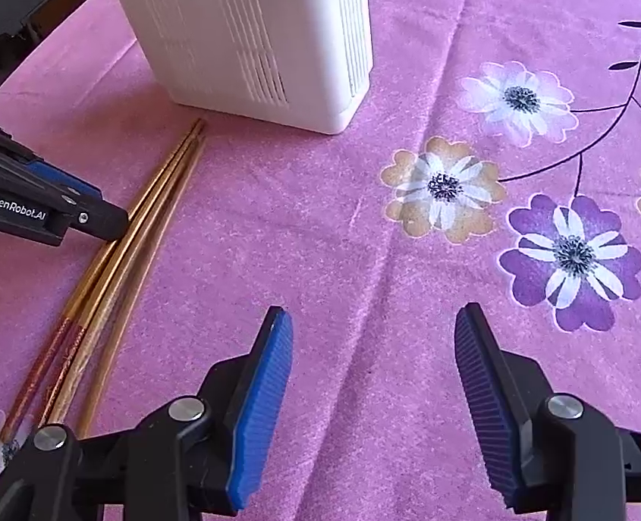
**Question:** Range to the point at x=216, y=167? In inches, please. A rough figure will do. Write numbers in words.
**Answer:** ten inches

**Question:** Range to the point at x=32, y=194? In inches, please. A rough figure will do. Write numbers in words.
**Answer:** six inches

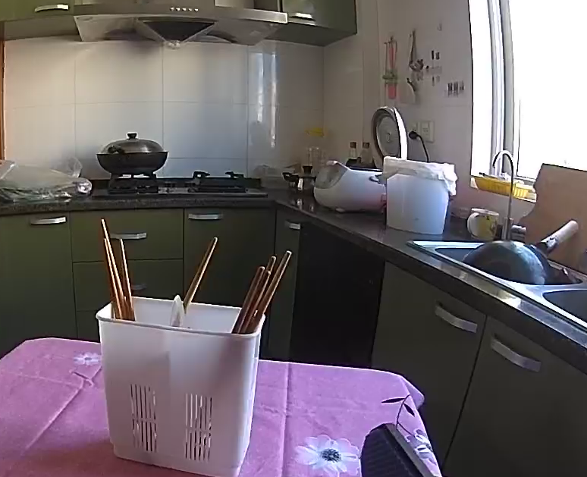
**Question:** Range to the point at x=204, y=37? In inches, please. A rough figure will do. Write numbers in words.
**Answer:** eighty-nine inches

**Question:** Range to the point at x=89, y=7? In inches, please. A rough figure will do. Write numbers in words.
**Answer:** sixty-six inches

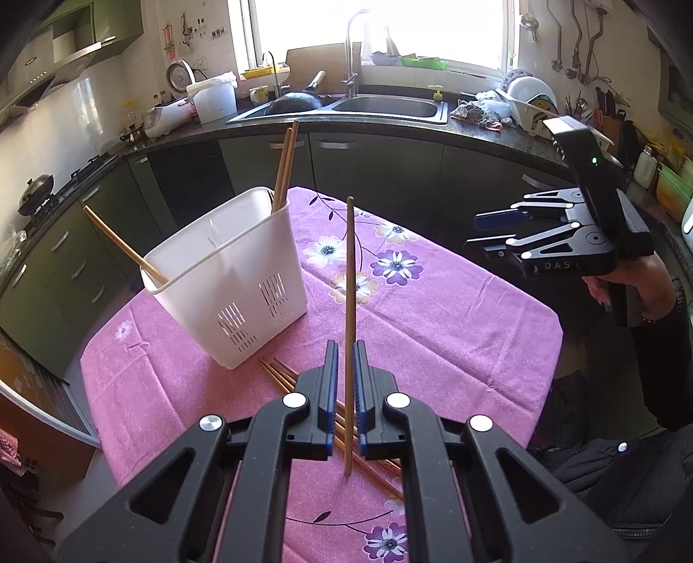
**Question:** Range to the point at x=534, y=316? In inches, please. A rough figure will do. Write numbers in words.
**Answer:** twelve inches

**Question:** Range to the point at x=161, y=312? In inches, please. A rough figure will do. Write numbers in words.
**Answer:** fourteen inches

